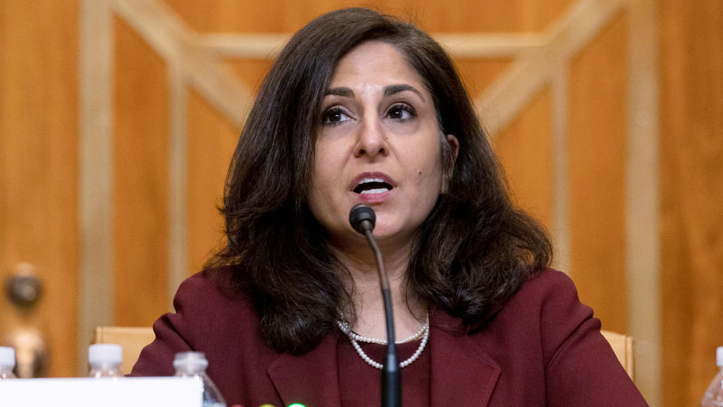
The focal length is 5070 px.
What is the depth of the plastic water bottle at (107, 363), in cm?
415.8
